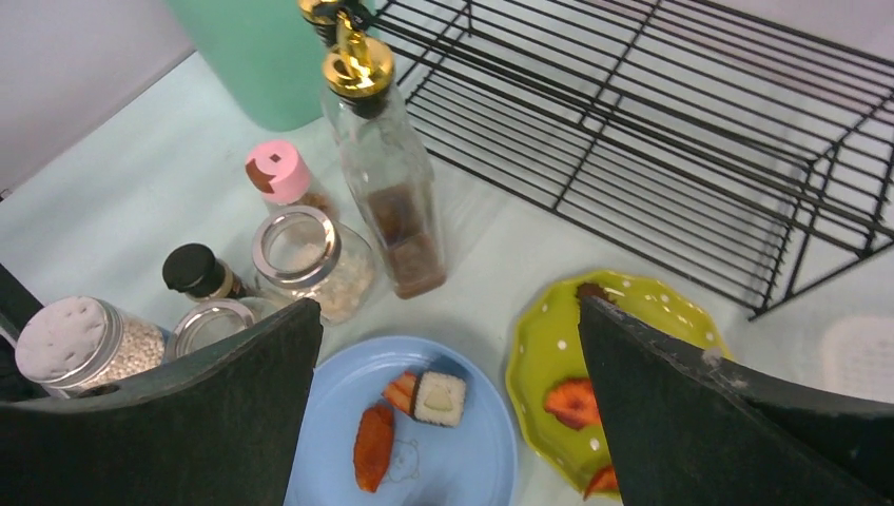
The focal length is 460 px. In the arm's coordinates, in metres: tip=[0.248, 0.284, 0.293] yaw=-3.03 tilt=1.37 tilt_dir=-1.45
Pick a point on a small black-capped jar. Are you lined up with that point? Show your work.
Small black-capped jar: at (196, 274)
Where the gripper would land, going straight down: (473, 419)
Gap right in the image ≈ -0.208 m
Gap up in the image ≈ 0.094 m
Image right, in the arm's axes = (cos(yaw), sin(yaw)) = (cos(-3.03), sin(-3.03)) = (-0.994, -0.111)
Image up, in the arm's axes = (-sin(yaw), cos(yaw)) = (0.111, -0.994)
Move = gap right · image right + gap up · image up = -0.208 · (-0.994, -0.111) + 0.094 · (0.111, -0.994) = (0.217, -0.070) m
Goal = tip + move = (0.248, 0.284) + (0.217, -0.070) = (0.465, 0.214) m
Length of the move = √(0.217² + (-0.070)²) = 0.228 m
Lined up (within 0.02 m)? 0.228 ≥ 0.02, so no
